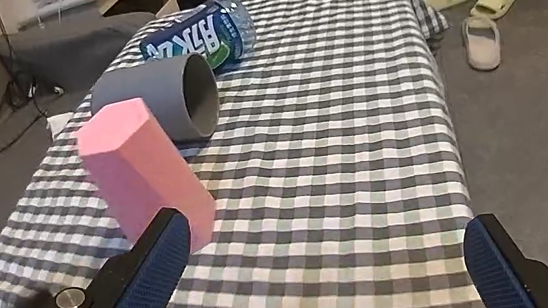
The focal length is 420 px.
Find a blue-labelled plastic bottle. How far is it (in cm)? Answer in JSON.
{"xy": [218, 29], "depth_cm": 39.8}
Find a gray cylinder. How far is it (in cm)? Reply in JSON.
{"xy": [177, 90], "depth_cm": 30.3}
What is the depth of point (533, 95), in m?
1.07
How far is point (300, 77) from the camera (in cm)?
39.3
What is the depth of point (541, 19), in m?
1.36
